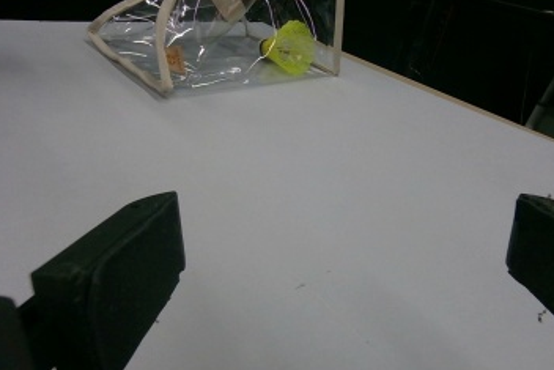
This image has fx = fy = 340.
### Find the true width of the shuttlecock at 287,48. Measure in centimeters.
5.8 cm.

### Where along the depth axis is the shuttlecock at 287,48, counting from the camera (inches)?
18.0 in.

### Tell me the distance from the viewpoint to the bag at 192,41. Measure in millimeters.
406 mm.

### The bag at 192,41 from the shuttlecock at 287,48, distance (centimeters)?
12.1 cm.

